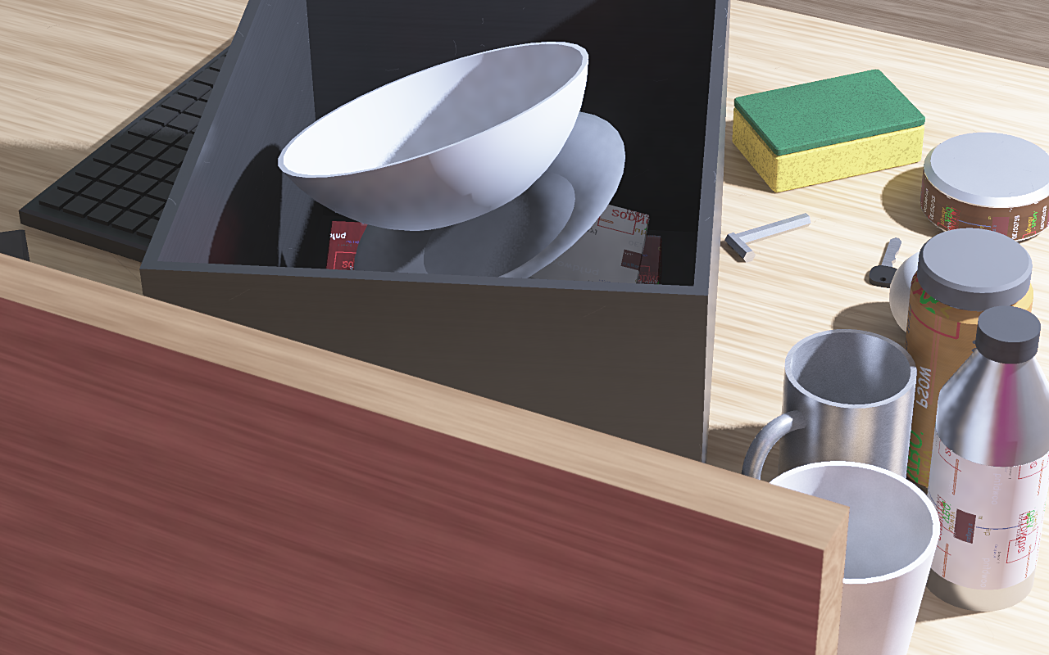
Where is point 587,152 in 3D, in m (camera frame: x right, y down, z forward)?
(0.033, -0.092, 1.251)

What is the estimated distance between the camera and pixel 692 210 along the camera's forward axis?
4.868ft

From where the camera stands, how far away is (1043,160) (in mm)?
1495

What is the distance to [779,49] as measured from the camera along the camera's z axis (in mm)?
1683

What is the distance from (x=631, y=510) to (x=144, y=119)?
0.98 meters

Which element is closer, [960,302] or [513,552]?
[513,552]

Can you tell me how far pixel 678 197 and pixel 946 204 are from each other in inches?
6.54

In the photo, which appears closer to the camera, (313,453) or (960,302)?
(313,453)

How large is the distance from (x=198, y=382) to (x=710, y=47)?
2.433ft

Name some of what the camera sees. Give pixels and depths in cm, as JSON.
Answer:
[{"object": "can", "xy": [987, 185], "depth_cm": 147.2}, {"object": "key", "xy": [886, 269], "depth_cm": 145.5}]

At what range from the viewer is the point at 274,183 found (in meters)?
1.36

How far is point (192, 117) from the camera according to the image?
5.206ft

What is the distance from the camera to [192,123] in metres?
1.58

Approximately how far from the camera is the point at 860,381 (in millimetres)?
1272

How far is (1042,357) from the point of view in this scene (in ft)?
4.55

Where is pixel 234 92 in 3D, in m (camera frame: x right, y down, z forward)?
(-0.151, -0.123, 1.239)
